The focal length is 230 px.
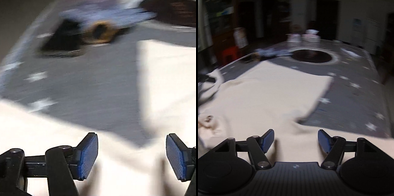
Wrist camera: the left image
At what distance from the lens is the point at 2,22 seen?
236.0 centimetres

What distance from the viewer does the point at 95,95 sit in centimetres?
28.7

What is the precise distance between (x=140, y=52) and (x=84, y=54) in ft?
0.306

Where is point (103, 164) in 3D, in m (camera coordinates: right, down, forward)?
(0.004, 0.062, 0.205)

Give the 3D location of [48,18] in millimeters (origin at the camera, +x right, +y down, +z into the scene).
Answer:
(-125, -191, 515)

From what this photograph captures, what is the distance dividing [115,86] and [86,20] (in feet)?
0.595

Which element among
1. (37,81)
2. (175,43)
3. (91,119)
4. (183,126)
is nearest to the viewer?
(183,126)

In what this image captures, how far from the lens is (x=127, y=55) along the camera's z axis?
35.4 centimetres

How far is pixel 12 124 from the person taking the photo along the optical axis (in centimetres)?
25.4

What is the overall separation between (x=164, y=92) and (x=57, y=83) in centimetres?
14.7

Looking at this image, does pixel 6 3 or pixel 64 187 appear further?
pixel 6 3

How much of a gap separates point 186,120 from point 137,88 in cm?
8.3

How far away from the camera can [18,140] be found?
0.774 ft

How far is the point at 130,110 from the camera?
262mm

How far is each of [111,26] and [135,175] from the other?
251 mm

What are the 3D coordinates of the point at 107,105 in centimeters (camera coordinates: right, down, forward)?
(1.1, 0.9, 27.1)

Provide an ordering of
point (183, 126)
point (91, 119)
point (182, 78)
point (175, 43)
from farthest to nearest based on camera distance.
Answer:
point (175, 43)
point (182, 78)
point (91, 119)
point (183, 126)

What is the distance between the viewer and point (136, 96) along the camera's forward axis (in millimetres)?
279

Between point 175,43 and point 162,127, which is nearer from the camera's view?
point 162,127

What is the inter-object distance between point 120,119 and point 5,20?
2621 mm

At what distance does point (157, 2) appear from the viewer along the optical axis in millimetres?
567

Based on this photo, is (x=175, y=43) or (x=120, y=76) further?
(x=175, y=43)

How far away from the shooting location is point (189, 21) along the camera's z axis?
46.2 cm
